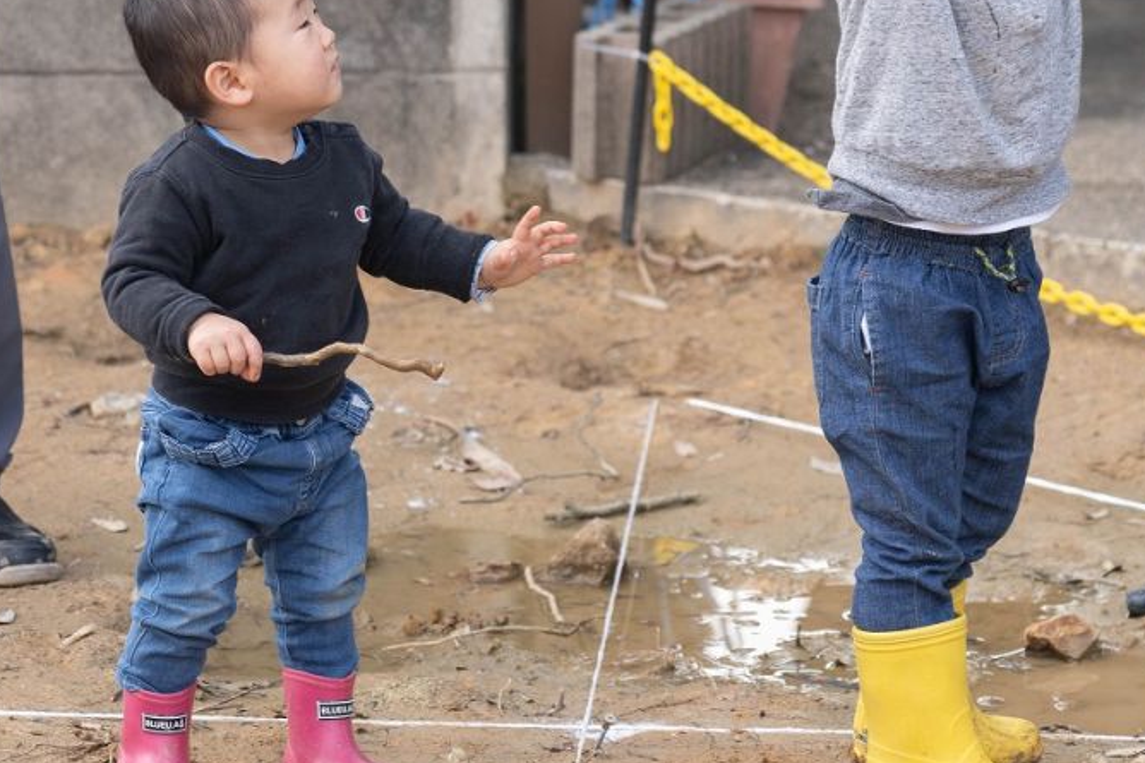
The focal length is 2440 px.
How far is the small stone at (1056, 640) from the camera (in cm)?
367.0
